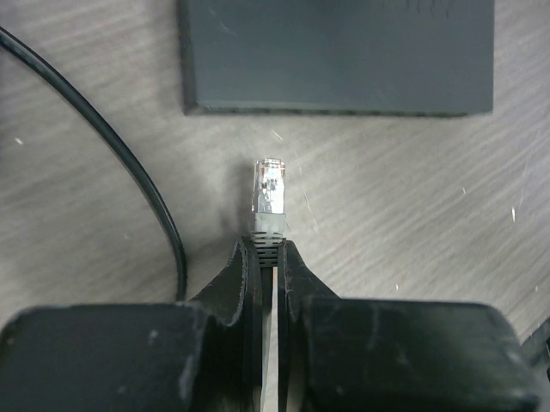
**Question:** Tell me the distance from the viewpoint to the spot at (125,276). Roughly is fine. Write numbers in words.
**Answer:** thirteen centimetres

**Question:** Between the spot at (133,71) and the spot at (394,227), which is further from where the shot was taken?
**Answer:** the spot at (394,227)

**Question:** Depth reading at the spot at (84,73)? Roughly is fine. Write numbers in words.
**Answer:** twelve centimetres

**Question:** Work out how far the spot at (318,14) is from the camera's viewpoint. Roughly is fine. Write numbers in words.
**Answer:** thirteen centimetres

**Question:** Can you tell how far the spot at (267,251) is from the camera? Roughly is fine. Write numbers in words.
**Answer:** thirteen centimetres

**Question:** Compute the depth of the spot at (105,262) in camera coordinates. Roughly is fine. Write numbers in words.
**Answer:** thirteen centimetres

